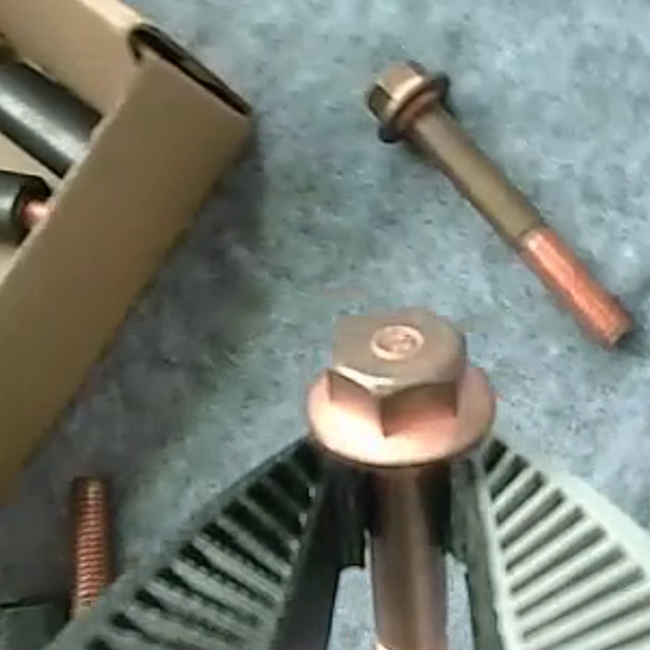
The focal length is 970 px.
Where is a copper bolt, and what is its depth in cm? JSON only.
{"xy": [404, 98], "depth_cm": 20.7}
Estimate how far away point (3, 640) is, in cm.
21.5
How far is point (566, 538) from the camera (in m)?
0.102
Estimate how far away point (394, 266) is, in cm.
22.1
